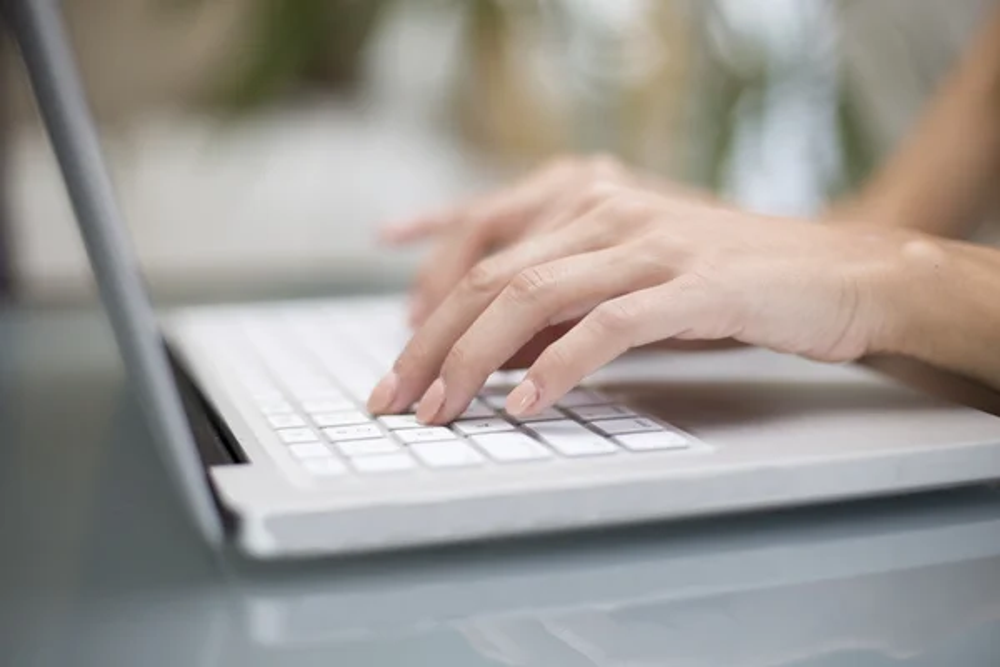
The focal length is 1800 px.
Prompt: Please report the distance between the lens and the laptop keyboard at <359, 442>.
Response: 0.493 metres

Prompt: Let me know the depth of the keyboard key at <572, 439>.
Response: 0.495 metres

